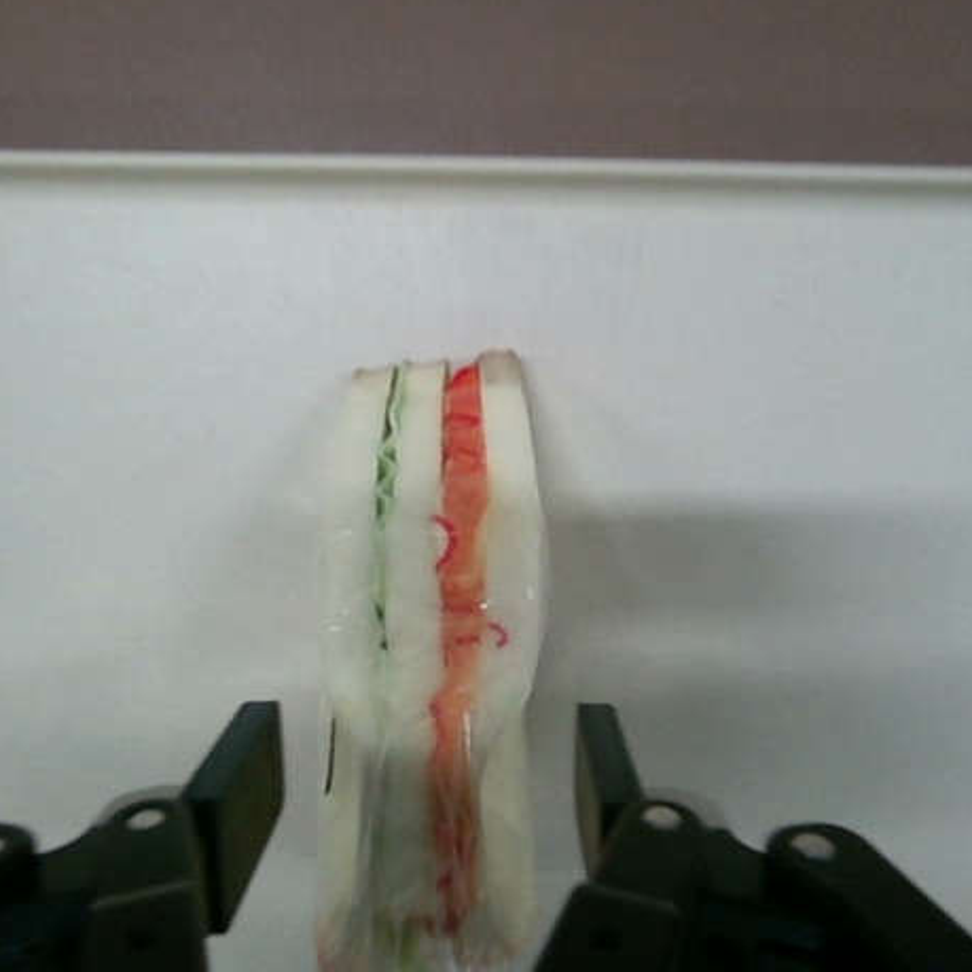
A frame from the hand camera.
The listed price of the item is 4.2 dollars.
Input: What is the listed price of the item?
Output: 4.2 dollars
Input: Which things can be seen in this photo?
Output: A wrapped sandwich, a white surface with a raised edge, a brownish area beyond it, and two dark gripper jaws.
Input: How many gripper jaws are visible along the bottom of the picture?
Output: There are two gripper jaws.
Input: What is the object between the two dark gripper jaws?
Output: It is a sandwich in clear plastic wrap.
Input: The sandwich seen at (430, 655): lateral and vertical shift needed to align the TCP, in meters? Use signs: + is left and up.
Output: (+0.001, +0.009)
